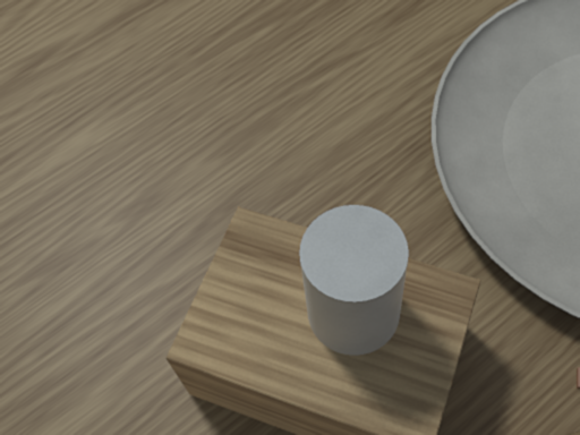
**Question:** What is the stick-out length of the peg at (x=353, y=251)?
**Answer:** approx. 5.7 cm

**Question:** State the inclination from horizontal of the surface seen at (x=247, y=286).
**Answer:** approx. 0°

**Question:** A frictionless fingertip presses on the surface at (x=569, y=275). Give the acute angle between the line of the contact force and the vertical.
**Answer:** approx. 17°

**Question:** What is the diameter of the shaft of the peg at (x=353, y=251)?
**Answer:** approx. 4.0 cm

